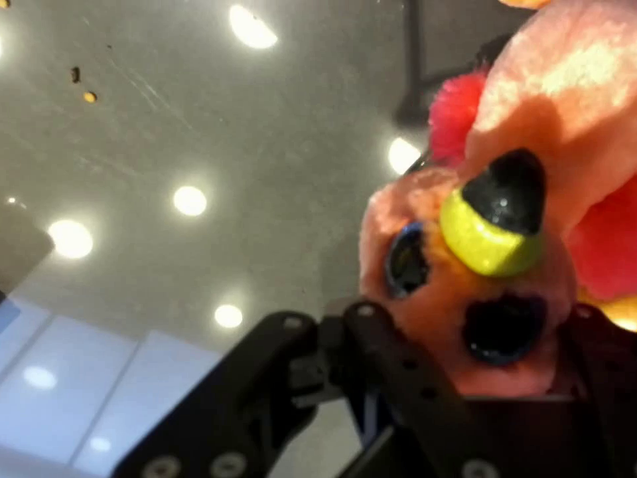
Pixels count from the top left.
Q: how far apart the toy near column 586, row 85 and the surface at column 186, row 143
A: 22.1 cm
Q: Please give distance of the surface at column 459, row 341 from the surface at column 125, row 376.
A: 35.5 cm
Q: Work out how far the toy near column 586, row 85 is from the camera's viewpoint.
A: 12.2 cm
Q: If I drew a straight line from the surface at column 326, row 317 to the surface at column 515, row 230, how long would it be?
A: 5.4 cm
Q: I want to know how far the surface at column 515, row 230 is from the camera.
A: 11.3 cm
